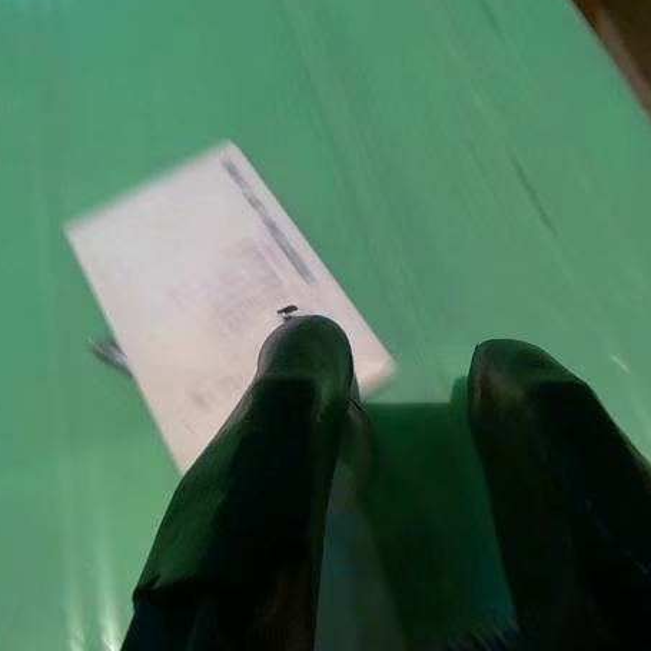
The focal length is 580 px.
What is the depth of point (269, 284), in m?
0.139
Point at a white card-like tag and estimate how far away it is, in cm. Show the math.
Position in the image: (192, 261)
Opposite edges: (125, 353), (317, 257)
Apparent size = √((317 − 125)² + (353 − 257)²) = 215 px
Real size ≈ 5.1 cm
Depth = focal length × real size ÷ apparent size = 580 × 5.1 ÷ 215 = 13.8 cm
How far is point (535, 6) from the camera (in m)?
0.188
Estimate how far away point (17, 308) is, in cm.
15.9
